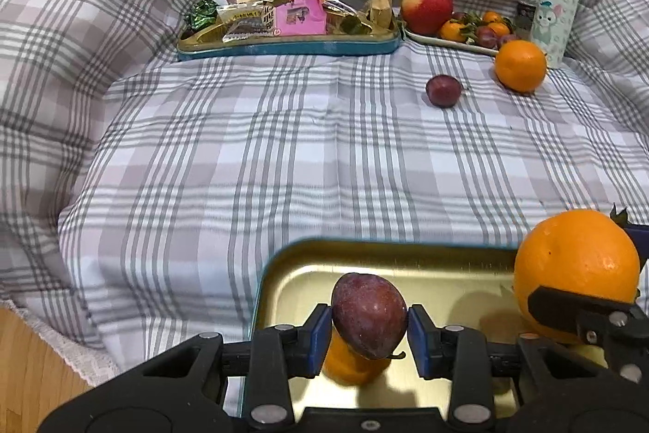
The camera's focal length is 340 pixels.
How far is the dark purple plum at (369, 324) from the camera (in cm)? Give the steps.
Physical size: about 3.8 cm
Edge pixels: (369, 274), (369, 358)
Apparent size = 358 - 274 = 84 px
Depth = focal length * physical size / apparent size = 340 * 3.8 / 84 = 15.4 cm
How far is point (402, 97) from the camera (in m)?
0.353
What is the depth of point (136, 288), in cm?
23.0
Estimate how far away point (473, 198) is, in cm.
28.6
